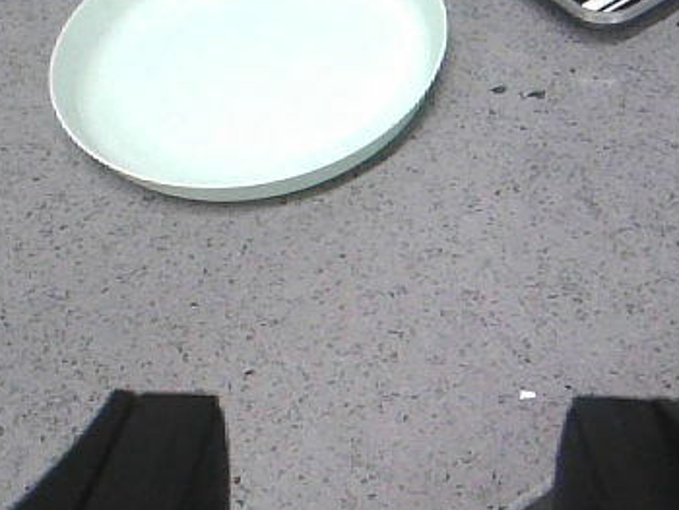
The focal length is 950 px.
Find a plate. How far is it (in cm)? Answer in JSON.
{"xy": [258, 55], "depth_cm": 45.5}
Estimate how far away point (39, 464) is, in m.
0.337
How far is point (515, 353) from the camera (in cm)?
34.7
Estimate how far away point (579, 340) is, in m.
0.348
